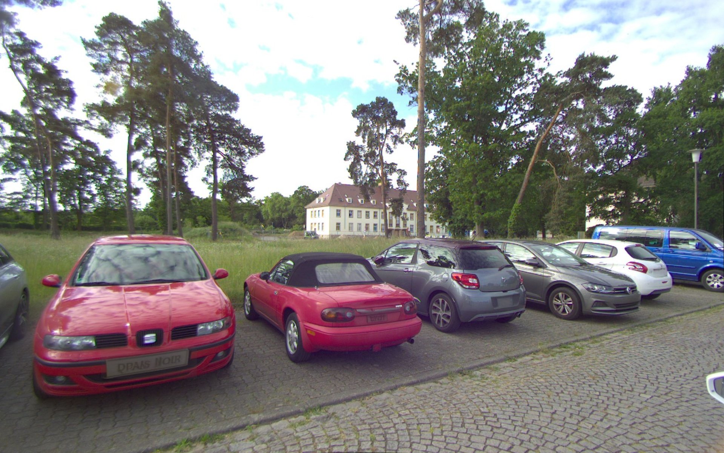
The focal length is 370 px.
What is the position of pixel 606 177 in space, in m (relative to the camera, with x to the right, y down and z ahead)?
(28.60, -5.87, 43.94)

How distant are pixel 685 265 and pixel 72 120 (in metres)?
54.6

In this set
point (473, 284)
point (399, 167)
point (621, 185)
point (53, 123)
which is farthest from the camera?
point (399, 167)

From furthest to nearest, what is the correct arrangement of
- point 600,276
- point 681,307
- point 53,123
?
point 53,123 → point 681,307 → point 600,276

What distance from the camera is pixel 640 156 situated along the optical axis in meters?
45.6

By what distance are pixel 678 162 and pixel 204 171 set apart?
205 ft

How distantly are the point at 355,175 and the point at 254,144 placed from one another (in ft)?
54.0

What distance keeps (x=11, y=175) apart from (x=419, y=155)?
8816 centimetres

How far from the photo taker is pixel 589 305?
6.84m

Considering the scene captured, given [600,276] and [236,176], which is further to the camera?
[236,176]

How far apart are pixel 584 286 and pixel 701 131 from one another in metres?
73.9

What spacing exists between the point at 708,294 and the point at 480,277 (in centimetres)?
896

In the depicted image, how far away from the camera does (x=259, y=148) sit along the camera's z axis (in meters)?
45.9

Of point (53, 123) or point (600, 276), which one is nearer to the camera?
point (600, 276)

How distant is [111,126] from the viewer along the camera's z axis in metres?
35.5

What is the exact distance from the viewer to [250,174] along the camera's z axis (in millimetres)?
47897

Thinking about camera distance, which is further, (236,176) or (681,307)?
(236,176)

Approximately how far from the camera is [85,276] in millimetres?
4851

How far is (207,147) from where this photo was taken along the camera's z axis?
4198cm

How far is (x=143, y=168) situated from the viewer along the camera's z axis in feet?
160

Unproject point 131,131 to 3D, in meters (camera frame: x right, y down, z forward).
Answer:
(-23.68, -9.48, 37.72)

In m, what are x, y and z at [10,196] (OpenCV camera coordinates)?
(-73.13, -6.49, 76.66)

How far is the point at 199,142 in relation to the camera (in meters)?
41.6
